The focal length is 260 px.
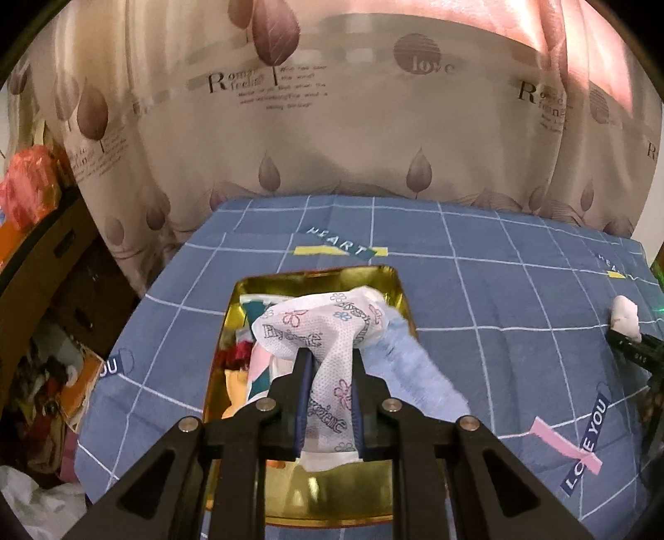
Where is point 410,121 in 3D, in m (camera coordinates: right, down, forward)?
(0.140, -0.277, 0.347)

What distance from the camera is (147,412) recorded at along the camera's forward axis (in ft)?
0.674

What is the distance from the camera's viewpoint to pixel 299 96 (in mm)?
329

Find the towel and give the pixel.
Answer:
[625,317]

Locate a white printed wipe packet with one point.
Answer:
[319, 332]

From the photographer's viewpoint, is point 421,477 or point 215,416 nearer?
point 421,477

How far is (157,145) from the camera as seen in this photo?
1.215 ft

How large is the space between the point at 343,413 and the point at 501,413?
182 mm

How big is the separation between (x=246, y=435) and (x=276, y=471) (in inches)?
6.25

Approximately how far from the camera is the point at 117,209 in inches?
16.69

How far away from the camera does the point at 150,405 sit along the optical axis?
21.3 centimetres

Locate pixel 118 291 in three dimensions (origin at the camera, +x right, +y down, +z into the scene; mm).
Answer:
(-690, 16, 633)

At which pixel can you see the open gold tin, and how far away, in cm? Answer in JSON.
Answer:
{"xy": [315, 276], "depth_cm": 27.2}

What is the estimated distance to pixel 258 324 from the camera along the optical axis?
0.459 feet

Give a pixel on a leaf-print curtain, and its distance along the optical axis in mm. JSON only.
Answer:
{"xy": [332, 124], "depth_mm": 367}

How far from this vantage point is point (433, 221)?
0.398 m

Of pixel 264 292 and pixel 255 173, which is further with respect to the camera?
pixel 255 173

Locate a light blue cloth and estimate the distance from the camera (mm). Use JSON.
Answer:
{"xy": [415, 374], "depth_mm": 146}

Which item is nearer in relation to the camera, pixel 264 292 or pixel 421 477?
pixel 421 477

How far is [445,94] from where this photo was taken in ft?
0.967

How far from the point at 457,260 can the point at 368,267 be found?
15.7 cm

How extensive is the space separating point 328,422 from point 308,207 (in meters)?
0.411
